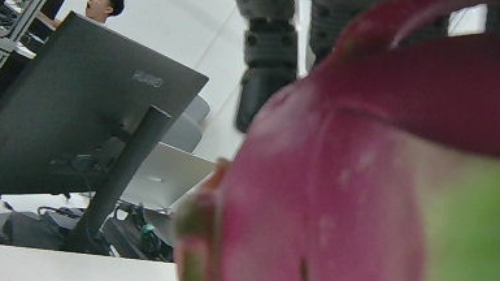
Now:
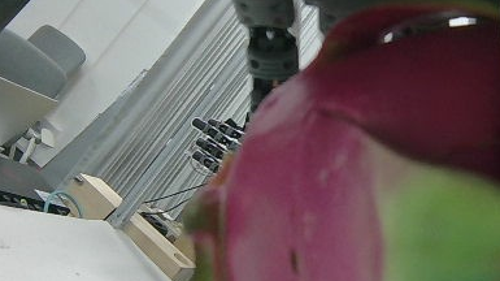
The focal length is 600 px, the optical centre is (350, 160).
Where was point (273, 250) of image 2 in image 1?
moved
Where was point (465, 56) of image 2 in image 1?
moved
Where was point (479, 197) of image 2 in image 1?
moved
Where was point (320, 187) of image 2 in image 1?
moved
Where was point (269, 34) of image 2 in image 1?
on the gripper
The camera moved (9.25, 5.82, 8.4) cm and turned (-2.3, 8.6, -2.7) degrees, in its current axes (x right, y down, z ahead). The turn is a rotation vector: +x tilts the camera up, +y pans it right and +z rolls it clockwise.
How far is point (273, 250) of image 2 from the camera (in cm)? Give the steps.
Same point in image 1: it moved, so can't triangulate
Depth ≈ 9.7 cm
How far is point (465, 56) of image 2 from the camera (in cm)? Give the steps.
Same point in image 1: it moved, so can't triangulate
Depth ≈ 8.7 cm
